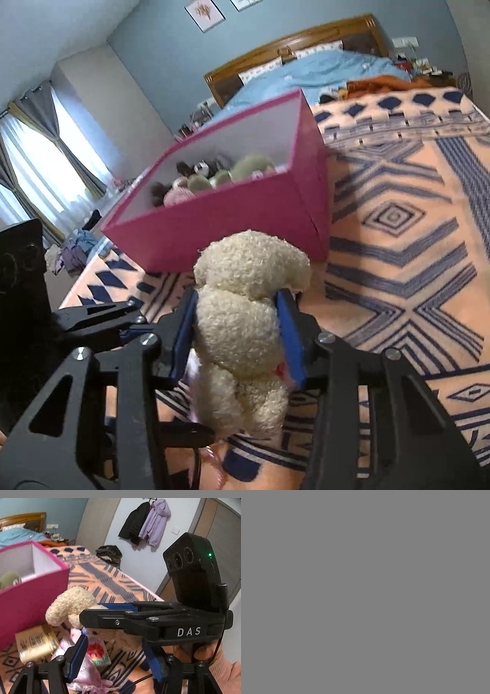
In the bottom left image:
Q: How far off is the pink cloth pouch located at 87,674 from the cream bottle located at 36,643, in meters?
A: 0.094
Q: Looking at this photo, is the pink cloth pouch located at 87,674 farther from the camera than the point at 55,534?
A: no
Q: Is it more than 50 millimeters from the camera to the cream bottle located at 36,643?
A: yes
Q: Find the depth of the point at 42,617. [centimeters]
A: 17.0
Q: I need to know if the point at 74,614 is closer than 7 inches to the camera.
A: yes
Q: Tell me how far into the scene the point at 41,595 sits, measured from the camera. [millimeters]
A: 144
